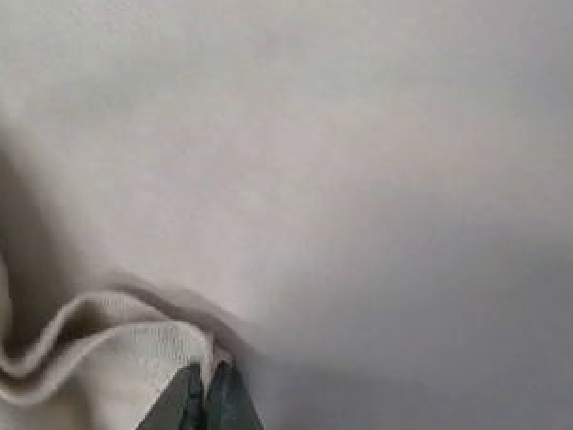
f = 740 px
Relative to the camera, the point at [315, 359] sits at a depth of 14.3 centimetres.
The estimated depth of the point at [485, 327] from the camera is 13.0 centimetres.
Taking depth into account, the point at [468, 317] and the point at [315, 359] are 3.0 centimetres apart.
The point at [543, 251] appears at a camera distance of 12.3 centimetres.
Straight-line distance, the point at [394, 285] to the point at [31, 112]: 7.6 centimetres.
The actual distance between the point at [485, 327] and the point at [129, 170] is close to 7.1 centimetres.
